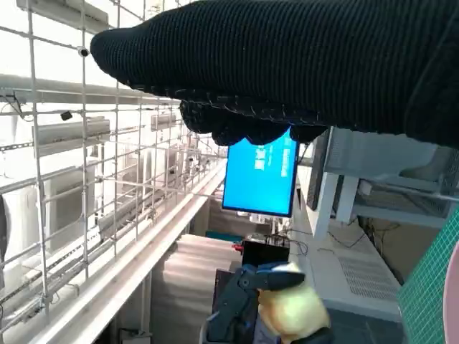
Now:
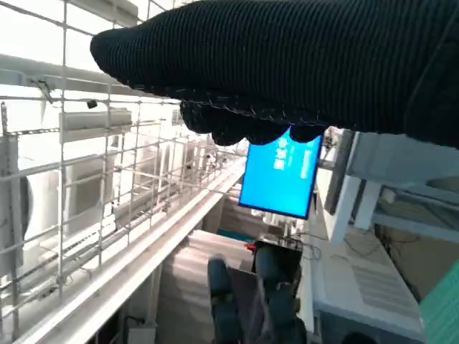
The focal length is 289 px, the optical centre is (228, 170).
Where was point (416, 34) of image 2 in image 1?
on the gripper
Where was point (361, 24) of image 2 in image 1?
on the gripper
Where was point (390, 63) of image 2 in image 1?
on the gripper
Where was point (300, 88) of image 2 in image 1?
on the gripper
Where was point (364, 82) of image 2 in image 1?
on the gripper
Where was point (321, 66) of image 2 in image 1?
on the gripper
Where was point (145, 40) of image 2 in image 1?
on the gripper
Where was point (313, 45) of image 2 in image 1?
on the gripper
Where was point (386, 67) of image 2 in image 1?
on the gripper
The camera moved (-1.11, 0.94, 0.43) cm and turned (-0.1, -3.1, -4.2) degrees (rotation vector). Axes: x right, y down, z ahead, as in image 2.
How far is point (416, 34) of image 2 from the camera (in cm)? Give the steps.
Same point in image 1: it moves with the camera, so can't triangulate
Estimated depth ≈ 4.9 cm
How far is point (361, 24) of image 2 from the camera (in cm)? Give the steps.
Same point in image 1: it moves with the camera, so can't triangulate
Estimated depth ≈ 5.3 cm
